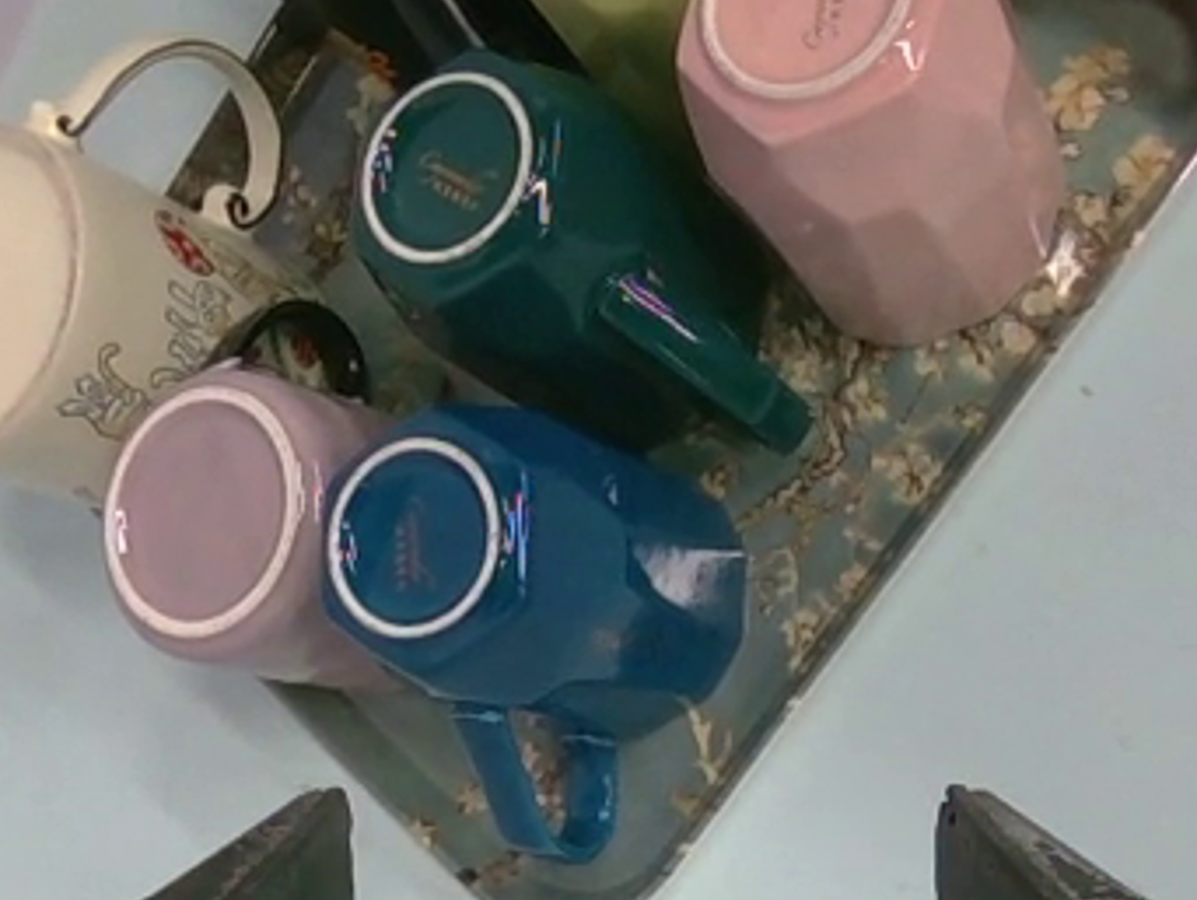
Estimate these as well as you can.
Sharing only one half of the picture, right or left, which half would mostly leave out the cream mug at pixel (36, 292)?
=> right
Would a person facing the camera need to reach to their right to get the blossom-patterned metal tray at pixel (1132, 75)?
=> no
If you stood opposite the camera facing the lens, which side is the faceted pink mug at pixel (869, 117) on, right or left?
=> left
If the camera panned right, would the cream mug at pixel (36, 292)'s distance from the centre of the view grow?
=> yes
